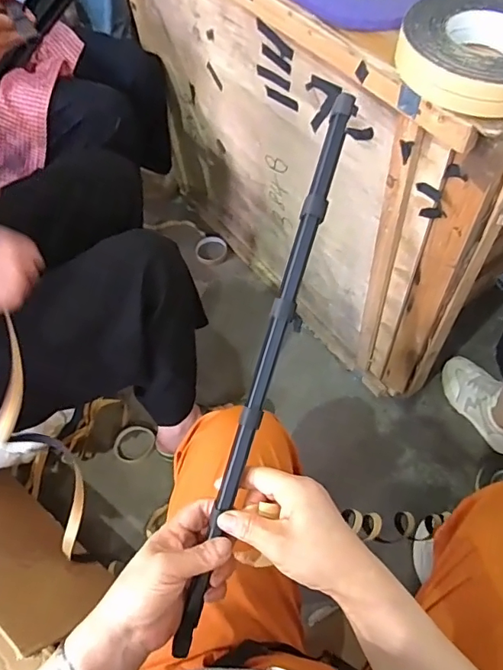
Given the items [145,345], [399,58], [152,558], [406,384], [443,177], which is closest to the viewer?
[152,558]

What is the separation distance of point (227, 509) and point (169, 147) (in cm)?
107.9

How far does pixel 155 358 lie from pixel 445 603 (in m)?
0.49

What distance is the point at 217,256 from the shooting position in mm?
1263

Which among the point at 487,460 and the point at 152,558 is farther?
the point at 487,460

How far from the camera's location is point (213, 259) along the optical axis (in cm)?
125.4

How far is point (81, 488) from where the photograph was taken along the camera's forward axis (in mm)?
706

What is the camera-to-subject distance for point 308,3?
23.44 inches

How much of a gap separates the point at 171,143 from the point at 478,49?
34.53 inches

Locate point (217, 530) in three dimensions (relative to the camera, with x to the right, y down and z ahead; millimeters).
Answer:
(-27, 153, 366)

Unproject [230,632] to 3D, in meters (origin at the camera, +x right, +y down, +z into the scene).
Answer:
(-0.021, 0.294, 0.453)

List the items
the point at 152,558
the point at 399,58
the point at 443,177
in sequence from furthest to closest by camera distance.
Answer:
the point at 443,177 > the point at 399,58 > the point at 152,558

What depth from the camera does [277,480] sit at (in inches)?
14.25

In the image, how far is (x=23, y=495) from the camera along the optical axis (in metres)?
0.84

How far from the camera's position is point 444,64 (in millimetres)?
467

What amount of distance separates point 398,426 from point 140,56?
0.88 metres

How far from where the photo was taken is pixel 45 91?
3.116 feet

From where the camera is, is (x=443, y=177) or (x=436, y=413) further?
(x=436, y=413)

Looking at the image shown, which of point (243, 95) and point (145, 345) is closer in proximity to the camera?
point (145, 345)

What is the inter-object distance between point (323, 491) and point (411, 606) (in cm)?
9.9

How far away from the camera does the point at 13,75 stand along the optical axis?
3.087 ft

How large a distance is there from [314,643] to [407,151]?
0.60m

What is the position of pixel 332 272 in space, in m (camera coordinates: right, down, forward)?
(0.154, -0.115, 0.930)
